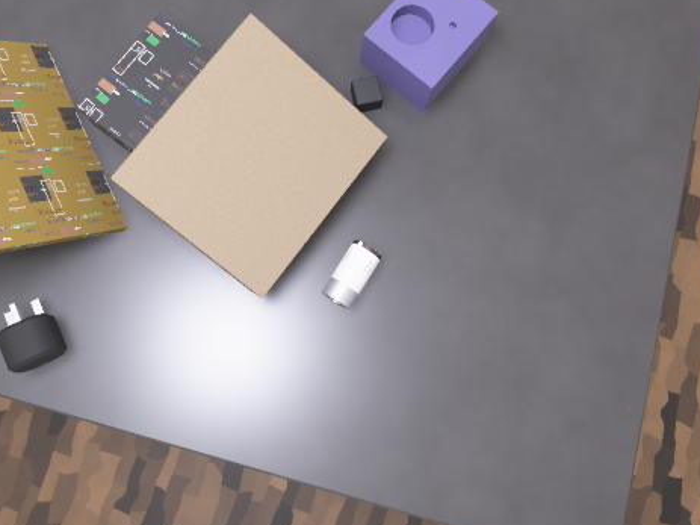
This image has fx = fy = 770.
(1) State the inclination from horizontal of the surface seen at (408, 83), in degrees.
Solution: 90°
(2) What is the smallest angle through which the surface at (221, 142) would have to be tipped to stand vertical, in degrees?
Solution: 69°
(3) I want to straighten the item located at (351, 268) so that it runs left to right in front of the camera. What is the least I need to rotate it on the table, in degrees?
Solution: 58°
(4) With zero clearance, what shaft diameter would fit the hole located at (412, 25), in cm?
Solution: 3.5cm
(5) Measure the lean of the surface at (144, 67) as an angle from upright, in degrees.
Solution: 90°
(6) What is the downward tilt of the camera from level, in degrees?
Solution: 82°
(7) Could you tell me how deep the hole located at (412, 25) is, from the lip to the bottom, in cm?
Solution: 1.7cm
